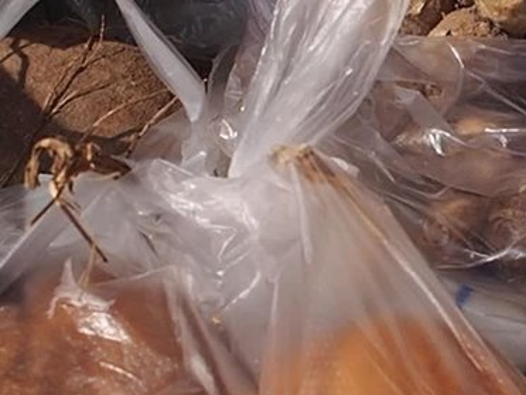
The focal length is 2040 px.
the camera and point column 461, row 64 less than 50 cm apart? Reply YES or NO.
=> NO
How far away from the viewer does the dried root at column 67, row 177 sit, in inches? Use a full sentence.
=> The dried root at column 67, row 177 is at a depth of 29.3 in.
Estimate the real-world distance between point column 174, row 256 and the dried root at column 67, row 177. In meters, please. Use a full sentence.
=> The segment joining point column 174, row 256 and the dried root at column 67, row 177 has a length of 0.073 m.
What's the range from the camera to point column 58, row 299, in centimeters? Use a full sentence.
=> The camera is separated from point column 58, row 299 by 76.8 cm.
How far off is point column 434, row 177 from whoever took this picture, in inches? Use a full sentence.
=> From the viewpoint of this photo, point column 434, row 177 is 36.5 in away.
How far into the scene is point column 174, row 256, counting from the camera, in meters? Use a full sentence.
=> The range from the camera to point column 174, row 256 is 0.805 m.
